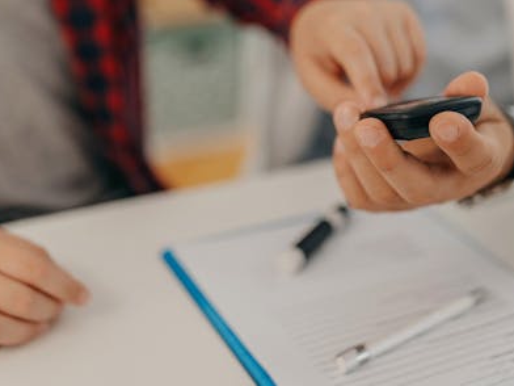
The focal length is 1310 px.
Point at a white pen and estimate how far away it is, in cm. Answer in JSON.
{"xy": [407, 332], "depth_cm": 92.0}
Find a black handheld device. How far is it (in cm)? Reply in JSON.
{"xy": [421, 114], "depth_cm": 87.3}
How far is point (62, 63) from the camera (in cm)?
126.8
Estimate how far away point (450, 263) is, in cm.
102.4
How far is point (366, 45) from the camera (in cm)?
103.7
